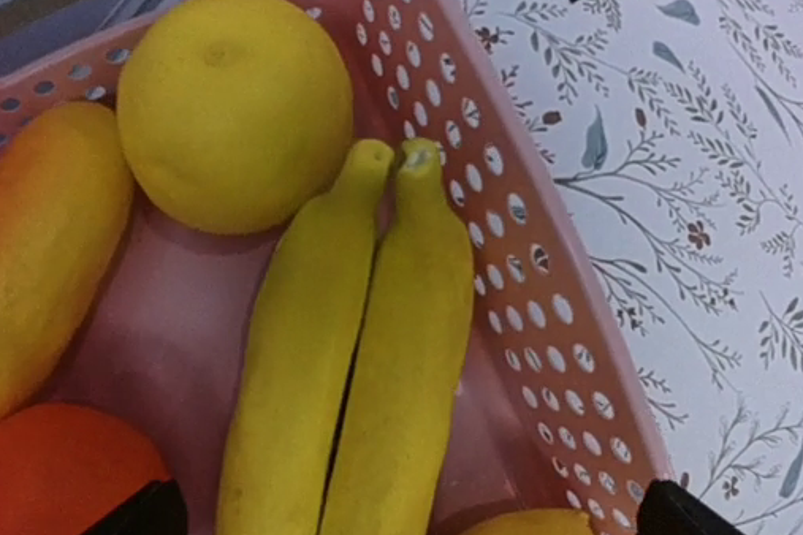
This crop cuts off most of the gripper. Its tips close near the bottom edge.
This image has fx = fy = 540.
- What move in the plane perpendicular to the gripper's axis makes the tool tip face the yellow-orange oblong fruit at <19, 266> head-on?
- 4.5 inches to the left and 1.0 inches up in the tool frame.
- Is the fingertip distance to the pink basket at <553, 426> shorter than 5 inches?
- yep
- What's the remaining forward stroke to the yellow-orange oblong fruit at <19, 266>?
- Something like 2.0 inches.
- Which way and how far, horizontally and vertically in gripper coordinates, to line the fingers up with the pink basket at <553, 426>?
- The sideways and vertical offset from the gripper's axis to the pink basket at <553, 426> is 1.9 inches to the right and 1.7 inches down.
